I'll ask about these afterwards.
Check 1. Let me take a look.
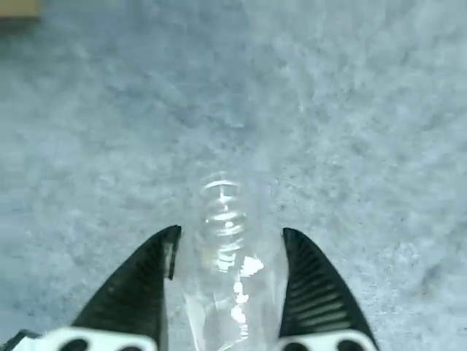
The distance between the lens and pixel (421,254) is 176 mm.
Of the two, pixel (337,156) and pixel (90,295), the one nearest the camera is pixel (337,156).
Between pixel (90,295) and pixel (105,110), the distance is 119 mm.
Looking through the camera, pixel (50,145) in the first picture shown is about 160 mm away.
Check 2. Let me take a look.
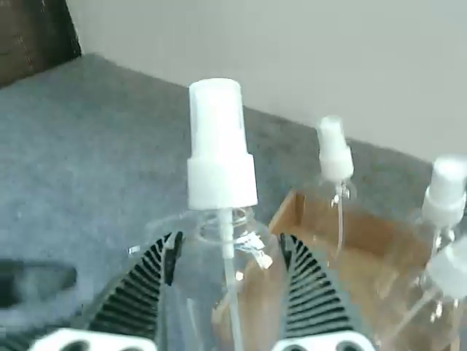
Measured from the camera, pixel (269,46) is 450 mm away.
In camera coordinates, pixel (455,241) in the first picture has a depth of 171 mm.
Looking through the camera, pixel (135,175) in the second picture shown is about 409 mm away.
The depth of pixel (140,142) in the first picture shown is 157 mm.
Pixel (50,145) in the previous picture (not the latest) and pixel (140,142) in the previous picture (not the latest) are 44 mm apart.
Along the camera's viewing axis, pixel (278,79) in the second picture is 471 mm out.
